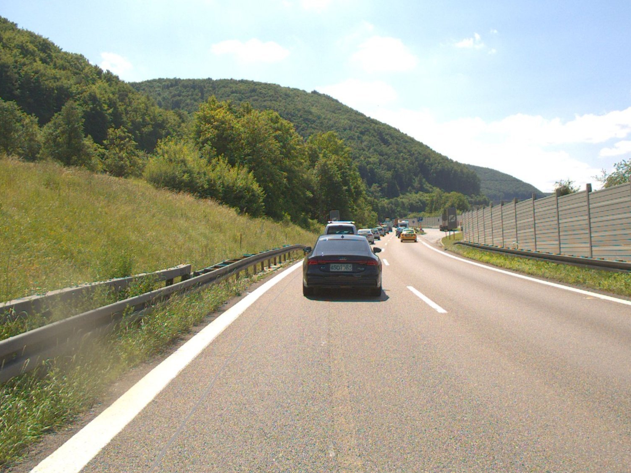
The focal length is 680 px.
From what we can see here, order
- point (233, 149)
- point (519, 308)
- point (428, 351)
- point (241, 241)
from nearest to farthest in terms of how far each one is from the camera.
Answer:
point (428, 351) < point (519, 308) < point (241, 241) < point (233, 149)

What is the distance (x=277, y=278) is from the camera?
21609 millimetres

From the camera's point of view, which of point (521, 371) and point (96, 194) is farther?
point (96, 194)

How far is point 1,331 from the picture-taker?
5.63 meters

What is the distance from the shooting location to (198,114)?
79.6 meters

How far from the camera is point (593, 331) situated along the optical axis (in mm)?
10512

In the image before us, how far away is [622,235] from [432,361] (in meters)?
16.9

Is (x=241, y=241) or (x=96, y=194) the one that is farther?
(x=241, y=241)

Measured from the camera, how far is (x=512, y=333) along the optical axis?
10.5 meters

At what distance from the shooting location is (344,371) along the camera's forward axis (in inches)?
296

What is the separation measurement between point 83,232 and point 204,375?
15.7m

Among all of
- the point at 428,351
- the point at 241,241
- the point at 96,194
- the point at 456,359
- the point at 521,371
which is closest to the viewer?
the point at 521,371

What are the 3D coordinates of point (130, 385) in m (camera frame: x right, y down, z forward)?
(-1.83, 1.41, 6.78)

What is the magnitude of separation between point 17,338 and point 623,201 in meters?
20.5

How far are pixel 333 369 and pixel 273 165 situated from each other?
6996cm

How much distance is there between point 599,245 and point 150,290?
19.2m

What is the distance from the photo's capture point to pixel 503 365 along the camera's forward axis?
25.6 ft

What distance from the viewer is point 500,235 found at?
42380 millimetres

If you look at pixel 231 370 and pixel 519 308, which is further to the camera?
pixel 519 308

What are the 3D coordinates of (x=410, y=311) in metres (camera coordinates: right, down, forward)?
(1.83, 1.38, 13.15)

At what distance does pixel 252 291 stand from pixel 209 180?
160ft

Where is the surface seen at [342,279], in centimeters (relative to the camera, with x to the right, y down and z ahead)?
(60, 92, 1517)

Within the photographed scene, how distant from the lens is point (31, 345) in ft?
18.6
